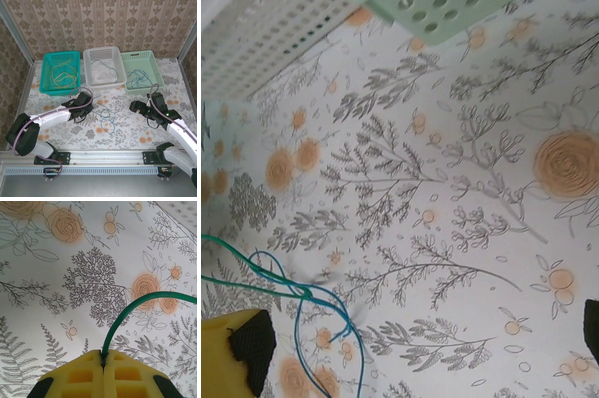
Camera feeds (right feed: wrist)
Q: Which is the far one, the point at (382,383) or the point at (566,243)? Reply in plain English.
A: That would be the point at (382,383).
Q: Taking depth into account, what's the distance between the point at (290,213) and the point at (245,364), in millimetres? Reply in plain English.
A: 238 mm
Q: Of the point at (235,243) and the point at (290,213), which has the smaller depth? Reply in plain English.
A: Pretty sure it's the point at (290,213).
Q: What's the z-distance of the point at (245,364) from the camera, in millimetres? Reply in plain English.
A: The point at (245,364) sits about 85 mm away.
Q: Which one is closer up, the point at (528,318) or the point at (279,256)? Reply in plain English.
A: Closer: the point at (528,318)
